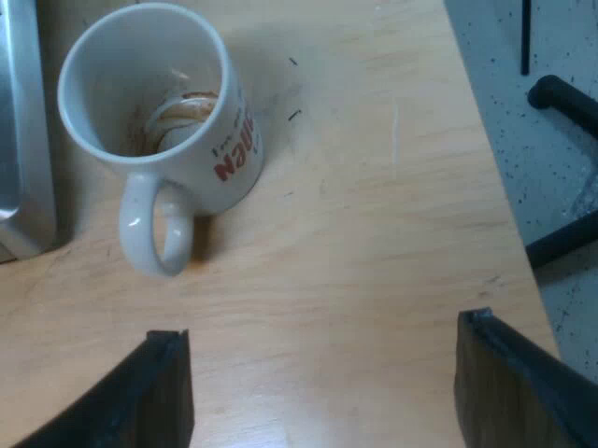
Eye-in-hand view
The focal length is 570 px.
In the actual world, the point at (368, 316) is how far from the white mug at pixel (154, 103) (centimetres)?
17.9 centimeters or so.

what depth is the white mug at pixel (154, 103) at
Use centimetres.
34.3 centimeters, roughly.

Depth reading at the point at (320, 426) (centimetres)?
Its depth is about 31.3 centimeters.

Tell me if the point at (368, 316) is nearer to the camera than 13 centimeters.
No.

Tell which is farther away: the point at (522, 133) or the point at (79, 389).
The point at (522, 133), I'd say.

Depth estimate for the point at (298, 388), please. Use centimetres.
Roughly 32.0 centimeters.

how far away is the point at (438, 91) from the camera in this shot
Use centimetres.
Estimated at 35.7 centimeters.

